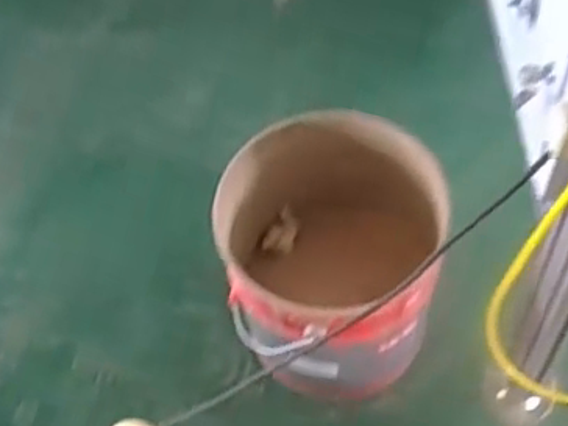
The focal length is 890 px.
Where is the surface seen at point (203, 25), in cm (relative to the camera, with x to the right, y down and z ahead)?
(-15.4, -36.2, 176.1)

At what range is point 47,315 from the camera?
140.2 cm

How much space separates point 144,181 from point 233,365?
14.47 inches

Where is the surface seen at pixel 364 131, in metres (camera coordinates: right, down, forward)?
(0.107, -0.107, 1.181)

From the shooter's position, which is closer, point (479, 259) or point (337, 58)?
point (479, 259)

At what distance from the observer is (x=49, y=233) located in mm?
1446

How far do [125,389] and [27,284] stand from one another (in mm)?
225

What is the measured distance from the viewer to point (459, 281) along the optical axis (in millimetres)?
1336

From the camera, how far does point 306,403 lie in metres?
1.30

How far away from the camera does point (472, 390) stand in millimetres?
1323

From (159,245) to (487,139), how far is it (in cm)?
60.0

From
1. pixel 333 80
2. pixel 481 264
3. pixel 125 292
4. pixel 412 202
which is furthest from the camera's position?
pixel 333 80

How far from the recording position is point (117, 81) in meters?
1.69

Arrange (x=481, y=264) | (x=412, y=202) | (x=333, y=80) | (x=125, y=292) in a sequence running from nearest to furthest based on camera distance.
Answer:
(x=412, y=202)
(x=481, y=264)
(x=125, y=292)
(x=333, y=80)

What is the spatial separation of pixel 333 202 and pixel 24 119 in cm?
66.8

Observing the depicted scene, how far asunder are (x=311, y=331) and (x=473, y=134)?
2.077 ft

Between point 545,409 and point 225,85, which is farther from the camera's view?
point 225,85

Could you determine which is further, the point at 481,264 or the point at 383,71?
the point at 383,71

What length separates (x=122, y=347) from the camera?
141.5 cm

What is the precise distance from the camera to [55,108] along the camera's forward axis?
1640mm

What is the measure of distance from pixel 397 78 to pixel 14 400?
0.85 meters

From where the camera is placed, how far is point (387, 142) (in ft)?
3.89

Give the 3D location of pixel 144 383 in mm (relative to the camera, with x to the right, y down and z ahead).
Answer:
(-218, 266, 1401)
